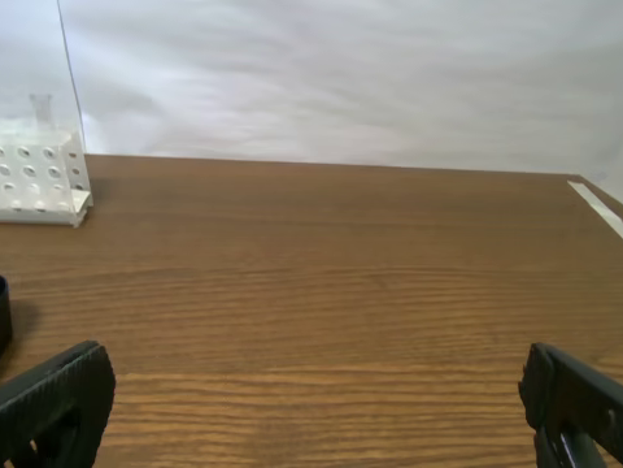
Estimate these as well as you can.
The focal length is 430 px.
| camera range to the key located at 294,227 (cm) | Not in the image |
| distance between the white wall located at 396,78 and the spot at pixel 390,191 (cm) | 15.7 |
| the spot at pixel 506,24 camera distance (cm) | 56.3 |
